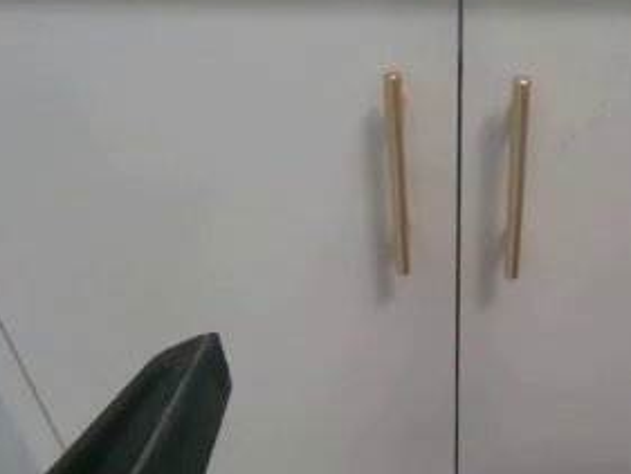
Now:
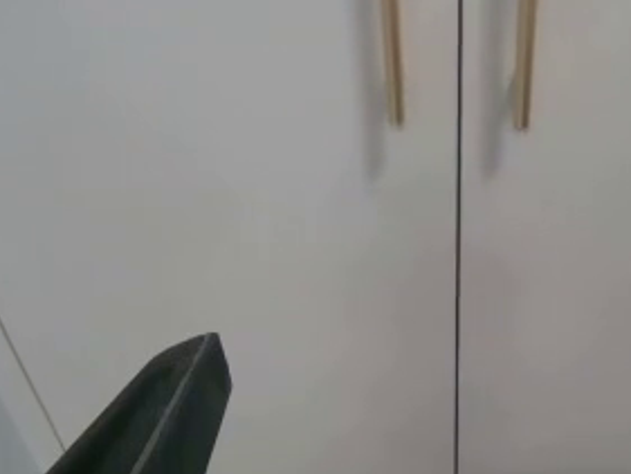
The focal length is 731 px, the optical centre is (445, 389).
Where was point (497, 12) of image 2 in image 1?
[490, 180]
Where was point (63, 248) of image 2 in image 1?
[106, 356]
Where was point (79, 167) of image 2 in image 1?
[123, 294]
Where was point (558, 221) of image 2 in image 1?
[545, 339]
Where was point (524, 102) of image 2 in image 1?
[514, 255]
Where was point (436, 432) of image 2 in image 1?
out of view
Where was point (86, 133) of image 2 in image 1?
[130, 268]
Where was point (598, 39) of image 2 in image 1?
[578, 201]
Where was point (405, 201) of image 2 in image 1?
[410, 323]
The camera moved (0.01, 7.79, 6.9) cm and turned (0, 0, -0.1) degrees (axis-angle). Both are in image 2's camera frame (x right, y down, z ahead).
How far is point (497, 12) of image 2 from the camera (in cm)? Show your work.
In image 1: (490, 180)
Lens distortion: small
Corrected for the turn = (490, 180) rotated by (0, 0, 0.1) degrees = (490, 180)
Parallax in y = 180 − 12 = 168 px
Pixels from centre = 180 − 389 = -209 px
Depth = (focal length × move down − pixels from centre × move ahead) ÷ parallax = (731 × 7.79 − (-209) × 6.9) ÷ 168 = (5694.49 − (-1442.1)) ÷ 168 = 7136.59 ÷ 168 = 42.5 cm
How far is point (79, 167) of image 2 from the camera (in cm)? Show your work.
In image 1: (123, 294)
Lens distortion: small
Corrected for the turn = (123, 294) rotated by (0, 0, 0.1) degrees = (123, 293)
Parallax in y = 293 − 167 = 126 px
Pixels from centre = 293 − 389 = -96 px
Depth = (focal length × move down − pixels from centre × move ahead) ÷ parallax = (731 × 7.79 − (-96) × 6.9) ÷ 126 = (5694.49 − (-662.4)) ÷ 126 = 6356.89 ÷ 126 = 50.5 cm
